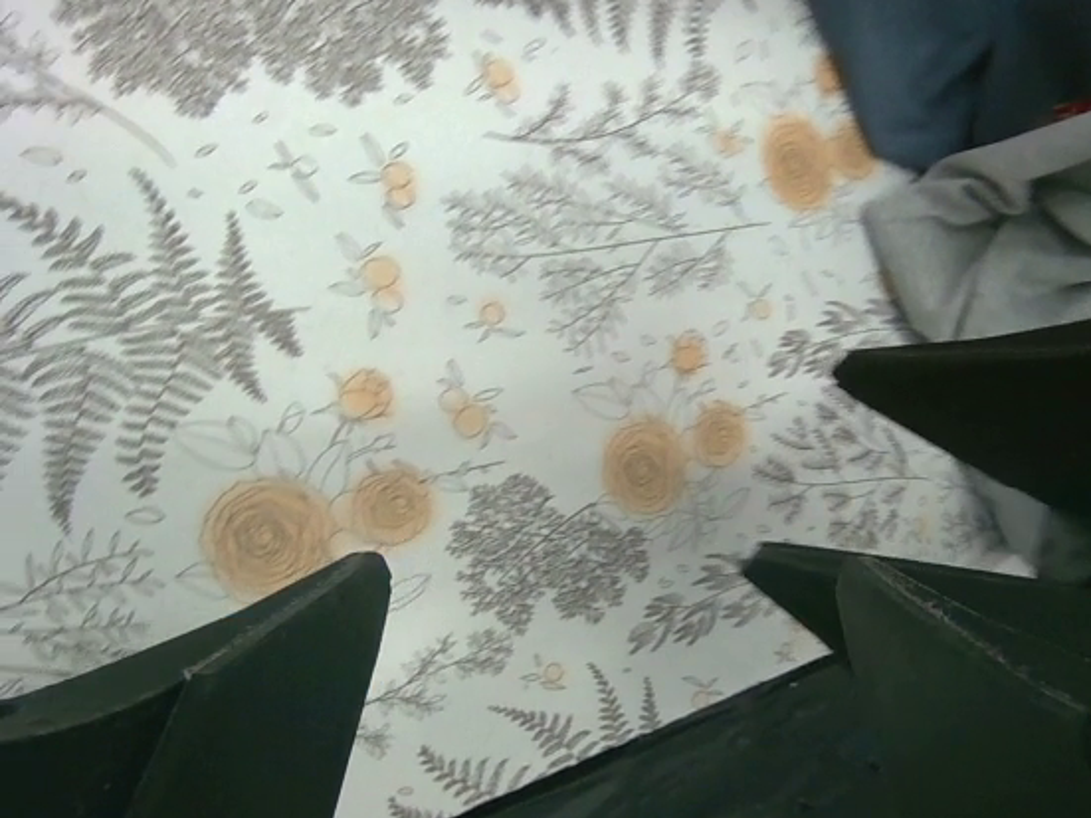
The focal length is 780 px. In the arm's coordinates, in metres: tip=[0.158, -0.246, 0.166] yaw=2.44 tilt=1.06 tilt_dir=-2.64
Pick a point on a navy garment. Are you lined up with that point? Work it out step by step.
Navy garment: at (947, 78)
Spot straight below the gripper: (389, 557)
Error right in the image ≈ 0.276 m
Error up in the image ≈ 0.250 m
Image right, in the arm's axes = (cos(yaw), sin(yaw)) = (cos(2.44), sin(2.44)) = (-0.764, 0.645)
Image up, in the arm's axes = (-sin(yaw), cos(yaw)) = (-0.645, -0.764)
Move = error right * image right + error up * image up = 0.276 * (-0.764, 0.645) + 0.250 * (-0.645, -0.764) = (-0.372, -0.013) m
Goal = tip + move = (0.158, -0.246) + (-0.372, -0.013) = (-0.214, -0.259) m
Length of the move = sqrt((-0.372)^2 + (-0.013)^2) = 0.372 m
Lined up (within 0.02 m)? 0.372 >= 0.02, so no
